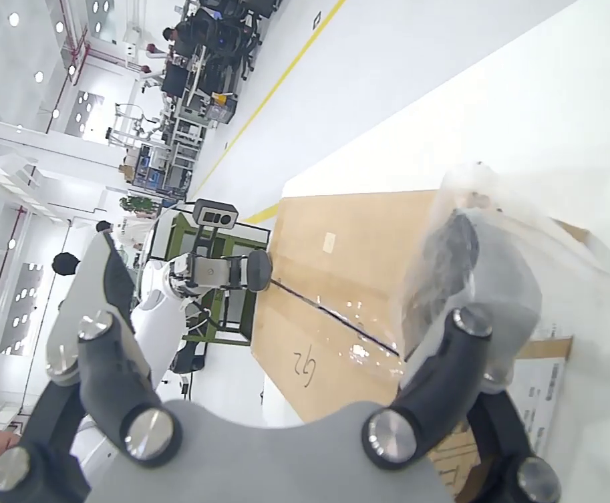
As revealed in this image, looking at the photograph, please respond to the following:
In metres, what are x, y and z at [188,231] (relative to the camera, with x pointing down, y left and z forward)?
(-0.114, 0.716, 1.900)

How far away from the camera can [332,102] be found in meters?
2.017

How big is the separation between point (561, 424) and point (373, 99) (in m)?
1.672

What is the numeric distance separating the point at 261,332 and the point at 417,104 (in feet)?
1.366

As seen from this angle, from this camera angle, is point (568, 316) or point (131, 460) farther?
point (568, 316)

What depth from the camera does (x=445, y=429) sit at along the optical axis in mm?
67

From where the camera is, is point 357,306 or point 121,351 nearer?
point 121,351

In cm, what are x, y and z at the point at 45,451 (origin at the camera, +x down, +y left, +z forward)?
(4.2, 5.4, 6.4)

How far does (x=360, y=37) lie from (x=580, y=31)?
1.904 metres

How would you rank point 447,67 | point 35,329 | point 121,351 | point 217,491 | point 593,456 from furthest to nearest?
point 35,329
point 447,67
point 593,456
point 121,351
point 217,491

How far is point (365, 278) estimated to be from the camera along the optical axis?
0.284 m

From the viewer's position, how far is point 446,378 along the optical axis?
0.233ft

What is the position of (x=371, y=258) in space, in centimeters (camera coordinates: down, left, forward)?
(0.7, -5.5, 28.2)

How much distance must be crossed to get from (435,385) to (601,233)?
0.304 meters

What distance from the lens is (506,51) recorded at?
352mm

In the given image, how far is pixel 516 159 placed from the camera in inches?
13.38

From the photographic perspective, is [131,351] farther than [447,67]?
No

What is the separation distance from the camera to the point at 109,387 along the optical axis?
6.6 cm

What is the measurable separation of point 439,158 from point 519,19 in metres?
1.013

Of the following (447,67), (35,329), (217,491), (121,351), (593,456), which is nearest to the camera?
(217,491)

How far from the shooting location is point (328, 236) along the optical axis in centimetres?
34.7

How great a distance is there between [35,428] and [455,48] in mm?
1579

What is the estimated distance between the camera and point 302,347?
0.359 metres
